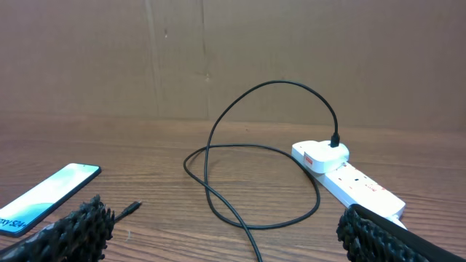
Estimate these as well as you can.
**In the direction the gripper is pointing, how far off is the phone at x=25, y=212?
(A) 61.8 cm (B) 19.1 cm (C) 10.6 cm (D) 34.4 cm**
(B) 19.1 cm

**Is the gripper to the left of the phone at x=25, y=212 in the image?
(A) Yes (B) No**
(B) No

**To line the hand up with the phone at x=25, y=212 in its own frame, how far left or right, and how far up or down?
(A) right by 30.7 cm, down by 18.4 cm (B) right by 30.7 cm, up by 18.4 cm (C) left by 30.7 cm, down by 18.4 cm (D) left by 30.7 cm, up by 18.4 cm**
(C) left by 30.7 cm, down by 18.4 cm

